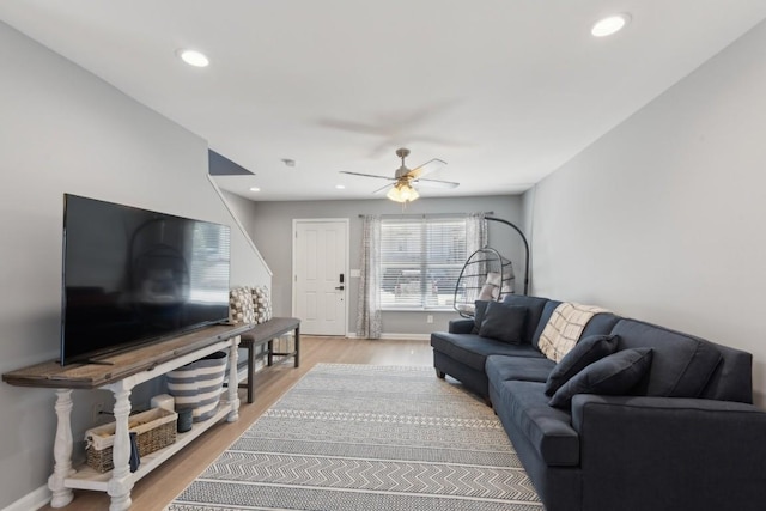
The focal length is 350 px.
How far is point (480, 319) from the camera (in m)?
4.195
